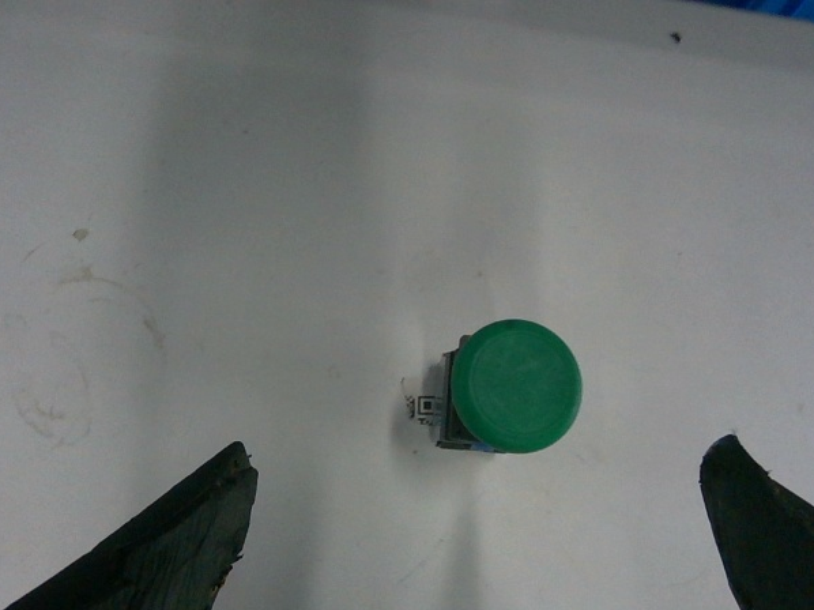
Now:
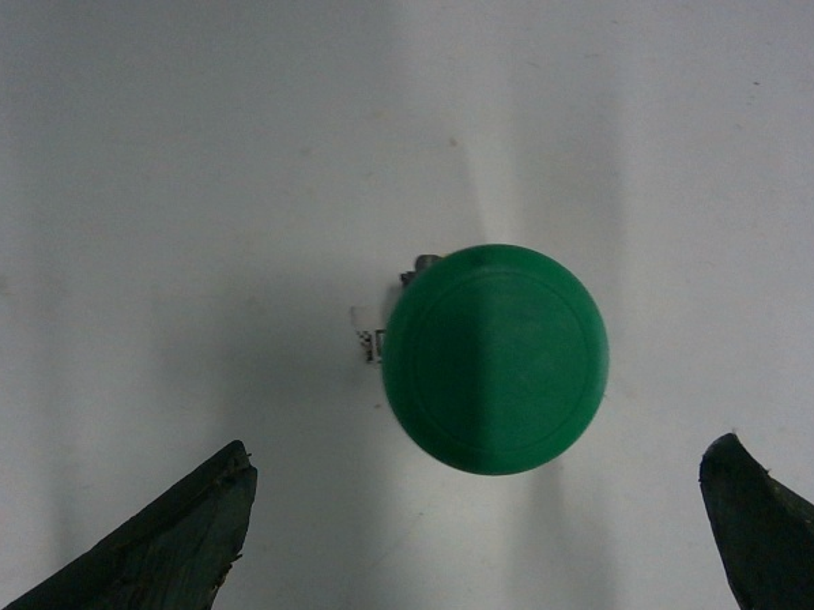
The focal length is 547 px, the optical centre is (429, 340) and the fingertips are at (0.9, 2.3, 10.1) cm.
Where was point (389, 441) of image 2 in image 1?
[421, 480]
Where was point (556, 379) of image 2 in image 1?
[551, 394]
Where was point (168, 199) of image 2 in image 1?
[282, 292]
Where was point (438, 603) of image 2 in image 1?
out of view
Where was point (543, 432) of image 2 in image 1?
[545, 423]
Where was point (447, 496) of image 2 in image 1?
[463, 527]
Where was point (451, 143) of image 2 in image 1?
[479, 274]
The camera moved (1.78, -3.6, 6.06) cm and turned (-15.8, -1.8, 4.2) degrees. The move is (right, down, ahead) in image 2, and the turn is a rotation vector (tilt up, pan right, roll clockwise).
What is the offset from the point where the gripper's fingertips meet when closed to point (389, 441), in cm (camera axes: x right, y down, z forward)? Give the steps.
Match in image 1: (421, 480)
Lens distortion: small
Without the rotation = (421, 480) rotated by (15.8, 1.8, -4.2) degrees = (443, 326)
Disparity in y = 326 - 441 = -115 px
Pixels from centre = 326 - 340 = -14 px
Depth = (focal length * move down - pixels from centre * move ahead) / disparity = (547 * (-3.6) - (-14) * 6.06) / (-115) = (-1969.2 - (-84.84)) / (-115) = -1884.36 / (-115) = 16.4 cm
Right of the camera = (x - centre x) * depth / focal length = (389 - 429) * 16.4 / 547 = -1.2 cm
Down from the camera = (y - centre y) * depth / focal length = (441 - 340) * 16.4 / 547 = 3.0 cm
From the fingertips = (right, down, depth) - fingertips = (-1.2, 3.0, 16.4) - (0.9, 2.3, 10.1) = (-2.1, 0.7, 6.3) cm
Is that point where the fingertips would close? no
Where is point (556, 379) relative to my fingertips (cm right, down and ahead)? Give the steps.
Match in image 1: (551, 394)
Lens distortion: small
Without the rotation = (551, 394) rotated by (15.8, 1.8, -4.2) degrees = (569, 232)
Disparity in y = 232 - 379 = -147 px
Pixels from centre = 232 - 340 = -108 px
Depth = (focal length * move down - pixels from centre * move ahead) / disparity = (547 * (-3.6) - (-108) * 6.06) / (-147) = (-1969.2 - (-654.48)) / (-147) = -1314.72 / (-147) = 8.9 cm
Right of the camera = (x - centre x) * depth / focal length = (556 - 429) * 8.9 / 547 = 2.1 cm
Down from the camera = (y - centre y) * depth / focal length = (379 - 340) * 8.9 / 547 = 0.6 cm
From the fingertips = (right, down, depth) - fingertips = (2.1, 0.6, 8.9) - (0.9, 2.3, 10.1) = (1.2, -1.7, -1.2) cm
Is that point where the fingertips would close? no
